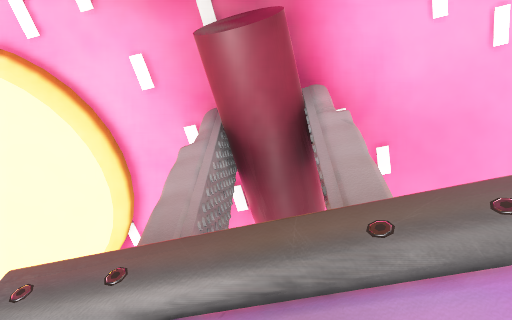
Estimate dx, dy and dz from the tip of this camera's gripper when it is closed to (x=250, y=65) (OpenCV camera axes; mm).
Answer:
(-8, -14, -48)

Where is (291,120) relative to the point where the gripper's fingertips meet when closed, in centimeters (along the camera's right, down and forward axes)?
(0.8, 0.4, -3.4)

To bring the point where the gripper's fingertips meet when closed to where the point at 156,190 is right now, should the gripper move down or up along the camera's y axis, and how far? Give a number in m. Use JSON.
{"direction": "down", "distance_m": 0.035}

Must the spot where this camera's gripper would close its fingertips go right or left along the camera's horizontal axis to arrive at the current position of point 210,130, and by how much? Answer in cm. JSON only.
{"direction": "left", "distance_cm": 2.5}

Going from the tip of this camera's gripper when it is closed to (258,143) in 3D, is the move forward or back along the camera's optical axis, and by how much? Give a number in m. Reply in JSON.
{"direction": "back", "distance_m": 0.033}

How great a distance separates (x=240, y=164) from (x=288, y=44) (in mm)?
53

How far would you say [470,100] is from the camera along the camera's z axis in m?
0.177

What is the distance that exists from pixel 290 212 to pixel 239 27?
0.260ft

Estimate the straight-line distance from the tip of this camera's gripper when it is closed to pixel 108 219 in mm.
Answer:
97

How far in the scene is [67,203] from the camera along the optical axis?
195 mm

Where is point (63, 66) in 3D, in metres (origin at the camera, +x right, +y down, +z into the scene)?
(-0.087, -0.042, 0.175)

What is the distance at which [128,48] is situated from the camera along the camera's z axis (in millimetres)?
170

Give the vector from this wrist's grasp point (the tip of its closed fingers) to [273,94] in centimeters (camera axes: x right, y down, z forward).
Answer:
(0.0, -0.5, -4.2)

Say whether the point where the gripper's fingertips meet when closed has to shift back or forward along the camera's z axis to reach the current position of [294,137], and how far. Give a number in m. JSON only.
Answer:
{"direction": "back", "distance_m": 0.031}

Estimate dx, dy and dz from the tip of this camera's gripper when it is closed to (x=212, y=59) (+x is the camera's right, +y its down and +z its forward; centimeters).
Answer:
(-2.2, -1.7, -4.5)

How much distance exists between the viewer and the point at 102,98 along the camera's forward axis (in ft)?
0.596

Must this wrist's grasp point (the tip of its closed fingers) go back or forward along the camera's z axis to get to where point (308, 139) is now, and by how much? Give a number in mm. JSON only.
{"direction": "back", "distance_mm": 23}

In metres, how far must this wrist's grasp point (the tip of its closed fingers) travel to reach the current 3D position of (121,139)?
0.074

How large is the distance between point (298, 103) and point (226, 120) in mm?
29

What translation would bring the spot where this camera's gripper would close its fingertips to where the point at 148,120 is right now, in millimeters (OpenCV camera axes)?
(-58, 0, 2)
